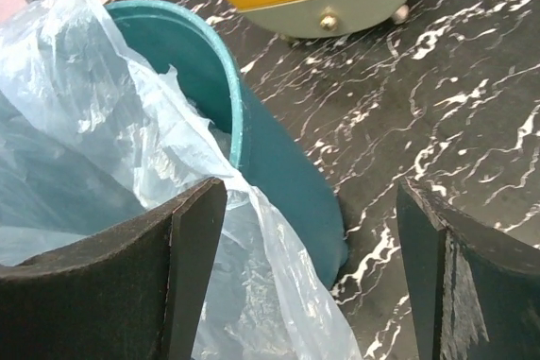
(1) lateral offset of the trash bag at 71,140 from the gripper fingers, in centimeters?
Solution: 17.4 centimeters to the left.
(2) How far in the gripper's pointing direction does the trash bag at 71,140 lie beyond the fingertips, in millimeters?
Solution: Approximately 103 millimeters.
